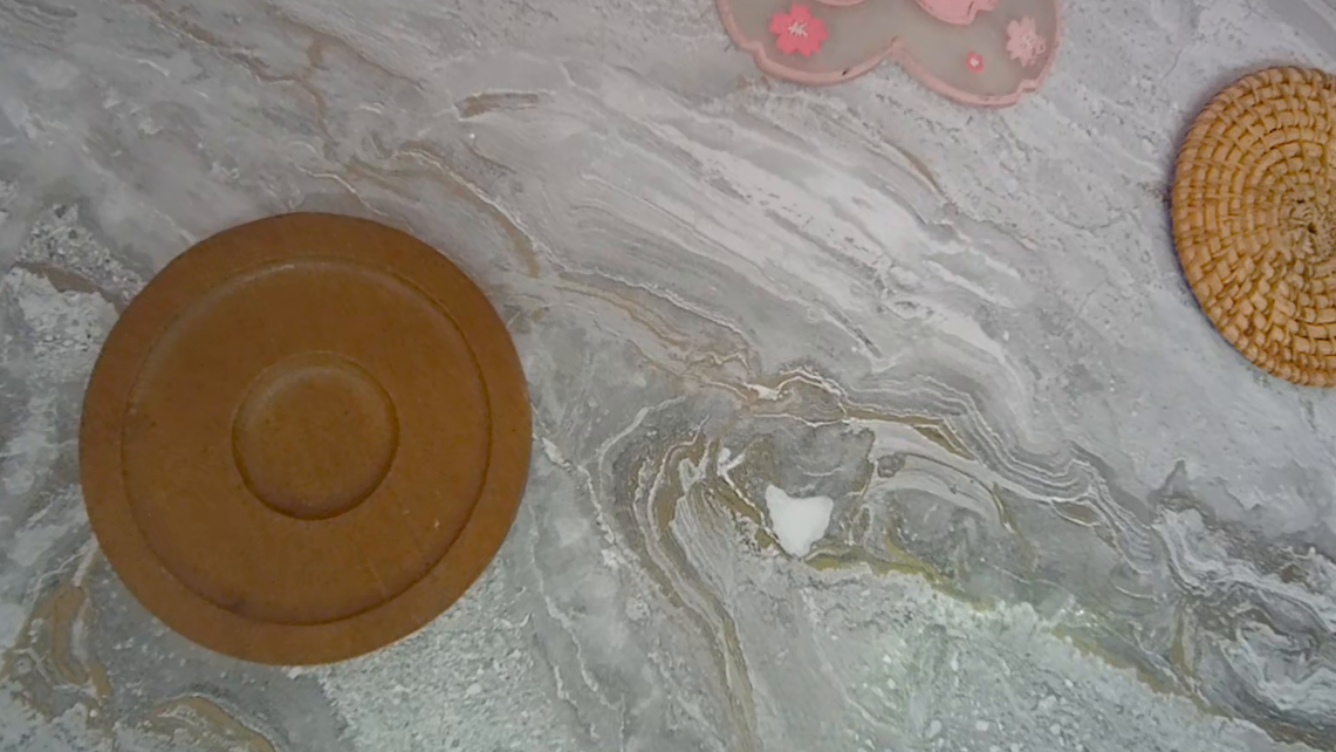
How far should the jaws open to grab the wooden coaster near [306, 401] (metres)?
Somewhere near 0.109 metres.
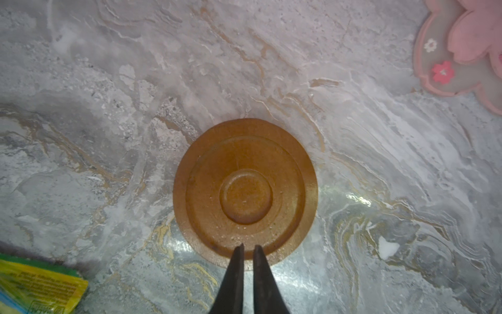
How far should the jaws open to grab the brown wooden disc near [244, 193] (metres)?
Somewhere near 0.108 metres.
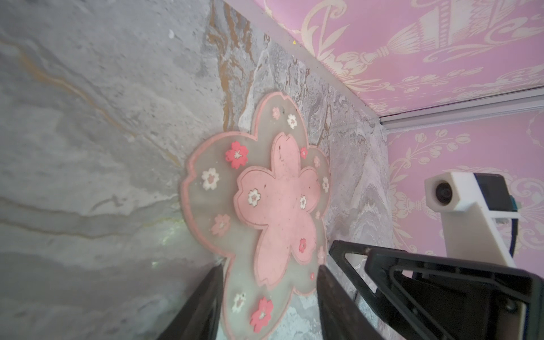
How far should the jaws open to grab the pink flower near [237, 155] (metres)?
Somewhere near 0.014 metres.
